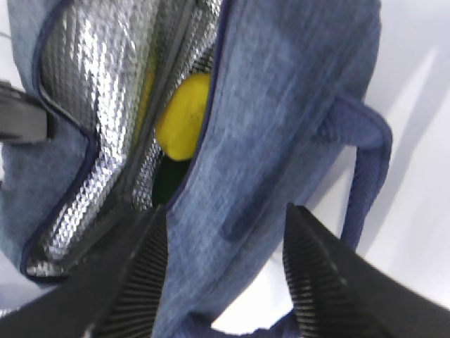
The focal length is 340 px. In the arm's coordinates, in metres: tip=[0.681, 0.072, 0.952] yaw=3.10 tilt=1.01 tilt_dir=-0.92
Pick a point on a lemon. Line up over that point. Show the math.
Lemon: pixel (178, 127)
Spot straight below the gripper: (382, 238)
Offset right in the picture ~ -0.104 m
Offset up in the picture ~ 0.083 m
Picture right, in the arm's axes = (cos(yaw), sin(yaw)) = (cos(3.10), sin(3.10)) = (-0.999, 0.042)
Picture up, in the arm's axes = (-sin(yaw), cos(yaw)) = (-0.042, -0.999)
Move = offset right * picture right + offset up * picture up = -0.104 * (-0.999, 0.042) + 0.083 * (-0.042, -0.999) = (0.100, -0.087) m
New position = tip + move = (0.681, 0.072) + (0.100, -0.087) = (0.781, -0.015) m
Length of the move = sqrt(0.100**2 + (-0.087)**2) = 0.133 m
Lined up already (within 0.02 m)? 0.133 >= 0.02, so no
